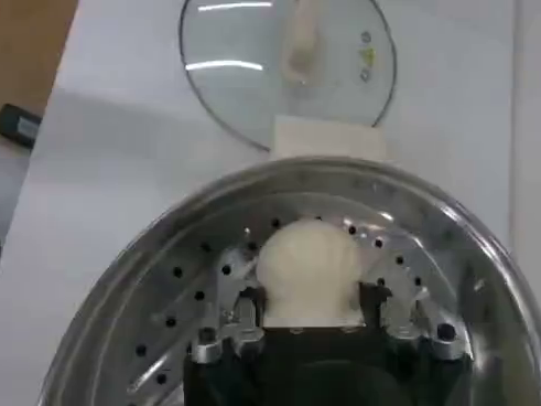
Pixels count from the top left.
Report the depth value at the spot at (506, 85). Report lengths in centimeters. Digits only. 52.1
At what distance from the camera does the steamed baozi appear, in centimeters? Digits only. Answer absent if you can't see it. 20.6
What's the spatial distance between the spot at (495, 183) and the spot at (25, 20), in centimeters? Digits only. 136.1
